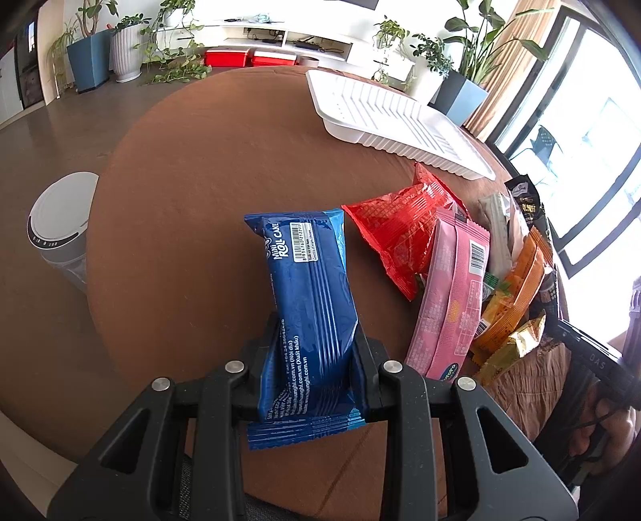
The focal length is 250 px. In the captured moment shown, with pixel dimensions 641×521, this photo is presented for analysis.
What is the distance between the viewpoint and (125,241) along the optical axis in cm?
14.0

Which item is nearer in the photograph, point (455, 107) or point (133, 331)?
point (133, 331)

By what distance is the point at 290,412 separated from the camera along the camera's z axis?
0.09 metres

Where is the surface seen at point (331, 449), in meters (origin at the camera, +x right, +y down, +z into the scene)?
(0.011, 0.107, 0.107)

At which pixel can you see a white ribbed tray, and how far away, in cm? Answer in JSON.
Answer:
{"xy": [396, 120], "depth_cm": 35.2}

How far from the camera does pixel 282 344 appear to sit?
0.292 feet

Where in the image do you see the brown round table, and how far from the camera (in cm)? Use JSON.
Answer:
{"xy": [208, 168], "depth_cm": 19.4}

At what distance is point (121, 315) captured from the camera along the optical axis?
0.12 metres

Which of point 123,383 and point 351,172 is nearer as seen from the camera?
point 123,383

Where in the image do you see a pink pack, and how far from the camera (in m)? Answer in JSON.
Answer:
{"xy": [452, 292], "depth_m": 0.119}

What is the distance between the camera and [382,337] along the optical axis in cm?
15.1

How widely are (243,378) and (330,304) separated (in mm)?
45

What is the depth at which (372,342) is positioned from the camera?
9.1 centimetres

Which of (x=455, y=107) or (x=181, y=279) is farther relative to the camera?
(x=455, y=107)

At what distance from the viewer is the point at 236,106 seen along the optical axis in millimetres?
264

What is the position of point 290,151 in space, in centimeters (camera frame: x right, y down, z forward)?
(-2.2, -10.6, 23.2)

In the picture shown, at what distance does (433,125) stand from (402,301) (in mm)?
385

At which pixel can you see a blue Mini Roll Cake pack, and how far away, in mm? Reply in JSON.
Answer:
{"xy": [308, 289], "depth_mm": 100}

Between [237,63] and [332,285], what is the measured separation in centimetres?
216.4

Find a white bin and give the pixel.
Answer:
(60, 224)

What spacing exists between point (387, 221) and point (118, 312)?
189mm

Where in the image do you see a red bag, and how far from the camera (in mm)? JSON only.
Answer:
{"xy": [400, 232], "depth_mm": 162}

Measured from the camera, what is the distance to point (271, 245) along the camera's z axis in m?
0.11
